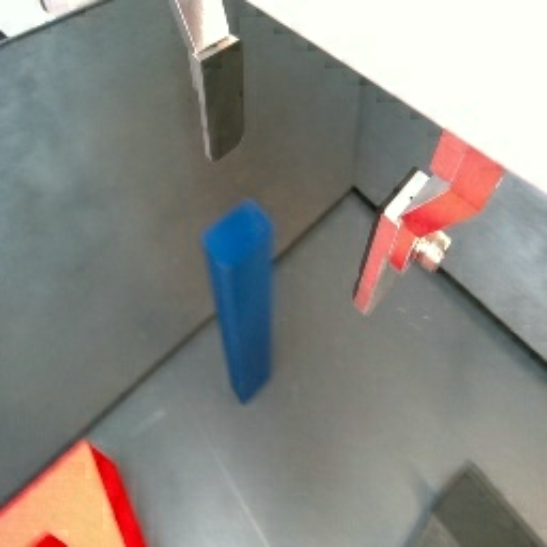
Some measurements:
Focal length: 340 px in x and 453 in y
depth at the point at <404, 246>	11 centimeters
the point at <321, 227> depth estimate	37 centimeters
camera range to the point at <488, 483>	22 centimeters
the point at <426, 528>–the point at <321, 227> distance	23 centimeters
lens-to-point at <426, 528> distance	24 centimeters
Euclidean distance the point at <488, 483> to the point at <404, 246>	19 centimeters
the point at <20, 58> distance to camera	23 centimeters
